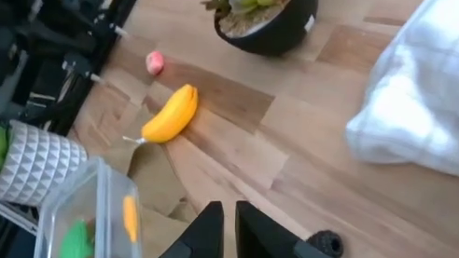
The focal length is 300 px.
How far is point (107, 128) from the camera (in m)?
0.529
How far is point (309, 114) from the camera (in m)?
0.271
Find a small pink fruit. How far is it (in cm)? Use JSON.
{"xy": [155, 60], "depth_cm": 45.1}
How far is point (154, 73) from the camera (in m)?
0.461
